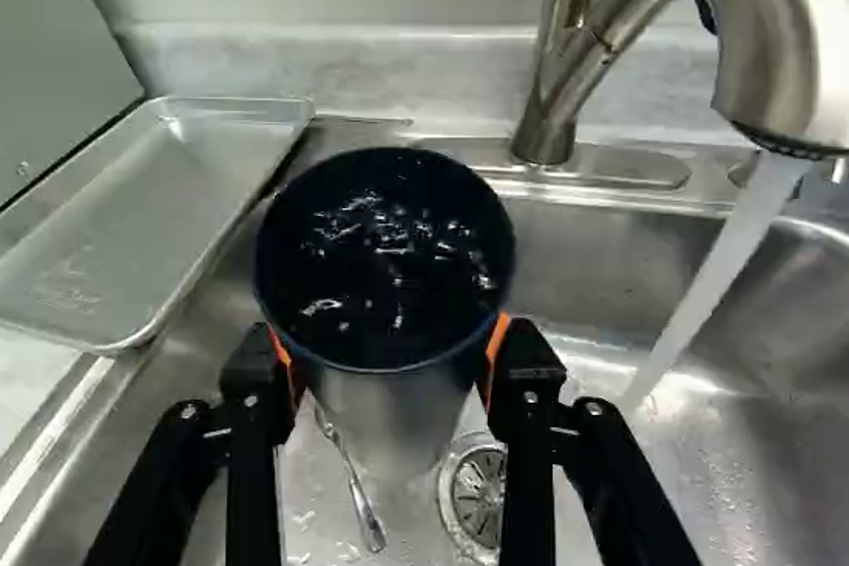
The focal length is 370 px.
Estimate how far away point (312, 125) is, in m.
0.447
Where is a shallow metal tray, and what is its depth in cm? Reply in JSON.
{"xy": [87, 261], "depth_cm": 32.3}
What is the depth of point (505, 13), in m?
0.370
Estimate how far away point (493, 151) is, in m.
0.370
